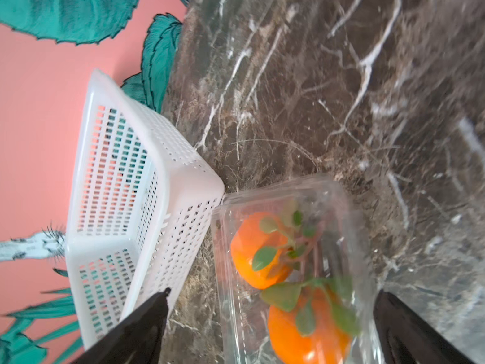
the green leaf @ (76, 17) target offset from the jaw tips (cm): left 26.8, up 15.0, forward 28.4
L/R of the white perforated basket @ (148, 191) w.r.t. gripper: left
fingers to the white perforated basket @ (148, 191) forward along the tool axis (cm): 29.4
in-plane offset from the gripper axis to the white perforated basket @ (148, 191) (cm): left 24.2, down 10.8
